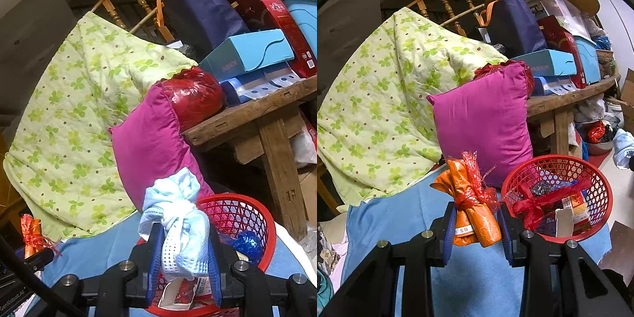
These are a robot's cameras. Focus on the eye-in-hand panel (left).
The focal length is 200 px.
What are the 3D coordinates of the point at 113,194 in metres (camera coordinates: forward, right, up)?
(1.115, -0.265, -0.205)

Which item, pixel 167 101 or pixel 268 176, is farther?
pixel 268 176

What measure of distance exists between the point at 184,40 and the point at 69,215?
109.4 centimetres

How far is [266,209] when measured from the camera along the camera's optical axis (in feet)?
0.804

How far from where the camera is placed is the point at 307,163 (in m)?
0.563

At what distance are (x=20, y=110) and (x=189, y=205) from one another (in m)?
4.603

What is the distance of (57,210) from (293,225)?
122.7cm

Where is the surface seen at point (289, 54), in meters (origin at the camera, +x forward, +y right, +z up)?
(0.442, 0.389, 0.339)

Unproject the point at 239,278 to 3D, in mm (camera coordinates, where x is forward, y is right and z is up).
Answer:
(65, 33, -50)

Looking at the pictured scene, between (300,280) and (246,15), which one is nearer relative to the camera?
(300,280)

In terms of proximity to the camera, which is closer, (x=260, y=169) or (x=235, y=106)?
(x=235, y=106)

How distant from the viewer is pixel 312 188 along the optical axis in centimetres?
59.1

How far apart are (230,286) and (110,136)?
1.162 m

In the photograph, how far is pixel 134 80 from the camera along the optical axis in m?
0.754

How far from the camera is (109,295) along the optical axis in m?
0.059

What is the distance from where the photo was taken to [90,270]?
1.987ft

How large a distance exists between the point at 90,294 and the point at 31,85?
418.7cm

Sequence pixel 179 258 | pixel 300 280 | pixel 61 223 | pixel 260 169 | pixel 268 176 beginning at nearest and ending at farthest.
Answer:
pixel 300 280 < pixel 179 258 < pixel 268 176 < pixel 260 169 < pixel 61 223

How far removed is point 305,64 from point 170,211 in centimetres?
67.5

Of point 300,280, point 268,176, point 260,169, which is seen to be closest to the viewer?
point 300,280

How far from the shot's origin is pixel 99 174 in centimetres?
117.9

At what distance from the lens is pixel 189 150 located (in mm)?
423

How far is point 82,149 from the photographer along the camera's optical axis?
1199 millimetres
